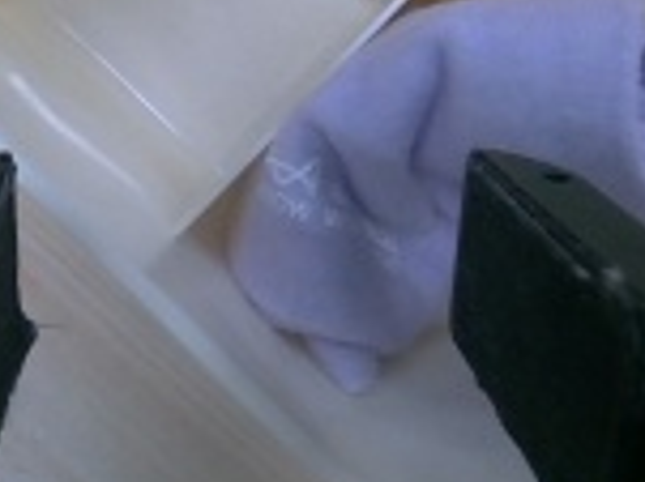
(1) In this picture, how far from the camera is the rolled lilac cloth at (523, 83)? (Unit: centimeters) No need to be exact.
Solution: 12 cm
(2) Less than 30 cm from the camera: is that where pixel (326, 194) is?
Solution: Yes
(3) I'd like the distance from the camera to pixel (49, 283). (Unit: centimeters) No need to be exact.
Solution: 19 cm
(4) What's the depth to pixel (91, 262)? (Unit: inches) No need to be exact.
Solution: 8 in
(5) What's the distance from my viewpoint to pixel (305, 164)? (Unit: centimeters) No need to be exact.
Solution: 14 cm
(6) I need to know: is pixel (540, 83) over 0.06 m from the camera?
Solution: Yes
